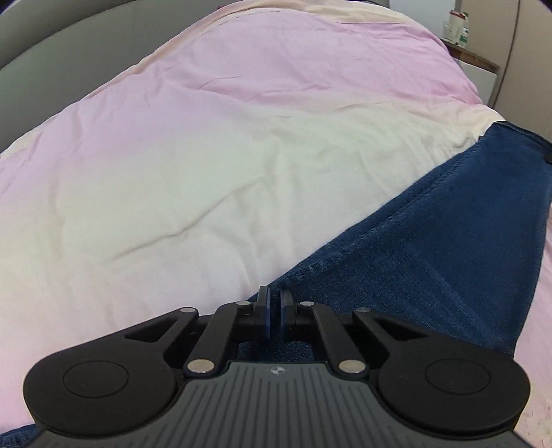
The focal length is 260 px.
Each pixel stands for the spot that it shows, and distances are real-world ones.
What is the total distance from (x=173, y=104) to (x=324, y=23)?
1.441ft

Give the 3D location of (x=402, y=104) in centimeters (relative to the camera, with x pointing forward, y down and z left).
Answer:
(38.3, -22.4, -22.3)

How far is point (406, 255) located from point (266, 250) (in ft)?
0.370

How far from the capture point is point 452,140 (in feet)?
1.106

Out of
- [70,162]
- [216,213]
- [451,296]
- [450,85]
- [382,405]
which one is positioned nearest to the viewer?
[382,405]

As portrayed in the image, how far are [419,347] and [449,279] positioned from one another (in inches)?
6.02

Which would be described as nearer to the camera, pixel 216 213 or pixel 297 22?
pixel 216 213

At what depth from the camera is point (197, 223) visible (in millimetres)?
217

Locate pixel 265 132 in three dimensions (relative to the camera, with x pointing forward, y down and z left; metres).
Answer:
(0.297, -0.118, 0.015)

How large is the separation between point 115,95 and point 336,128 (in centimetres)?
42.2

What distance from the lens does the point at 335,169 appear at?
260mm

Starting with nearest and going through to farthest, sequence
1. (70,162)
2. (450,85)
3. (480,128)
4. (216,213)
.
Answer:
(216,213)
(70,162)
(480,128)
(450,85)

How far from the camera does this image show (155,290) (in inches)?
7.07

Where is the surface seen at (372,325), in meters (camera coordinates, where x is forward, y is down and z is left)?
(0.083, 0.034, -0.034)

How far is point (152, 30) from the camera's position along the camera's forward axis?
483 mm

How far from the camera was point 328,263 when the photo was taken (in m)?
0.180

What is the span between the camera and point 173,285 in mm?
183

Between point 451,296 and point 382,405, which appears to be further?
point 451,296

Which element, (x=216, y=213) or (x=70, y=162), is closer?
(x=216, y=213)

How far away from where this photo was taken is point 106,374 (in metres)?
0.048

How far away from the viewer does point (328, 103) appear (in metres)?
0.348

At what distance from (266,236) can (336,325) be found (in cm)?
13.2

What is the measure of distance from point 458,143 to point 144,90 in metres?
0.566
